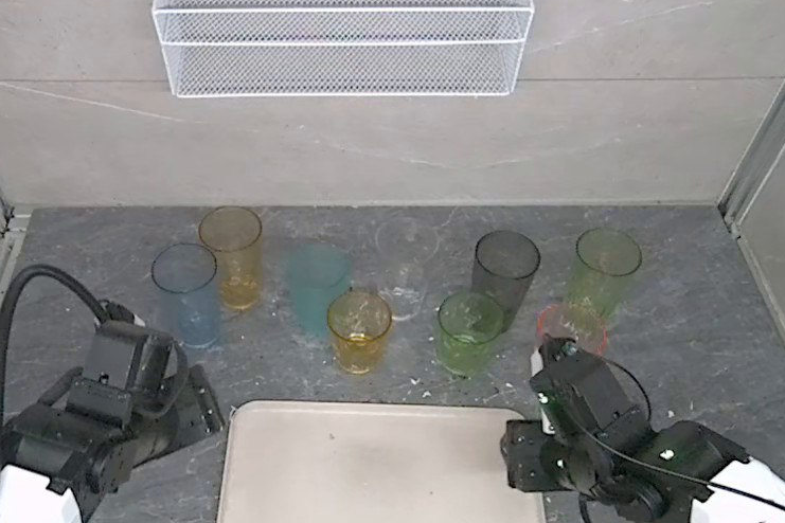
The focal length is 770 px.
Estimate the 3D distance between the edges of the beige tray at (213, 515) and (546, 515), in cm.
39.3
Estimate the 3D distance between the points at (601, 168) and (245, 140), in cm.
56.1
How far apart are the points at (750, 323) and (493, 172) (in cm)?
43.2
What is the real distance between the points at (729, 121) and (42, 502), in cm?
109.4
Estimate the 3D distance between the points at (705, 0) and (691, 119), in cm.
19.1
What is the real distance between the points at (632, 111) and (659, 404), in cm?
43.3
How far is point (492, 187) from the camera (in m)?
1.250
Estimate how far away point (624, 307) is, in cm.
112.0
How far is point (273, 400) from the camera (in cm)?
102.4
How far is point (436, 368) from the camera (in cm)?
104.7
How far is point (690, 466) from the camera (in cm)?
57.0
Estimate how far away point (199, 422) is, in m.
0.713
